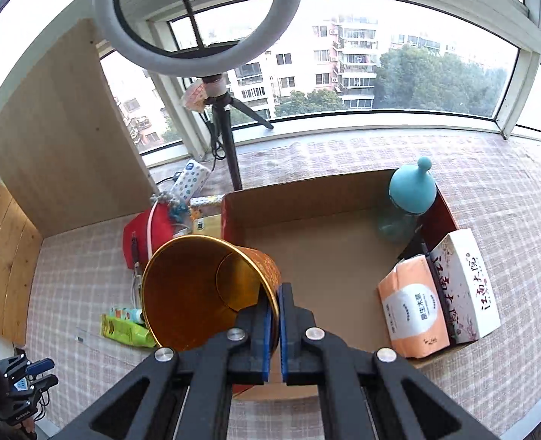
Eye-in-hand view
Less than 40 centimeters between the lens and the teal-lidded bottle seen at (411, 198)? Answer yes or no.
Answer:
yes
Less than 69 centimeters between the lens and the spot at pixel (293, 90)? Answer yes or no.
Answer:
yes
Less than 10 centimeters between the lens and the orange tissue pack seen at (415, 311)? Answer yes or no.
Answer:
no
Less than 9 centimeters between the lens and the white flowered carton seen at (464, 285)? Answer yes or no.
Answer:
no
Less than 40 centimeters between the lens and the orange-gold cup seen at (198, 289)? Answer yes or no.
Answer:
yes
Less than 62 centimeters between the lens and the open red box seen at (323, 273)? Answer yes or no.
Answer:
yes
How far back from the lens is the spot at pixel (286, 255)?
Answer:
approximately 35.1 centimeters
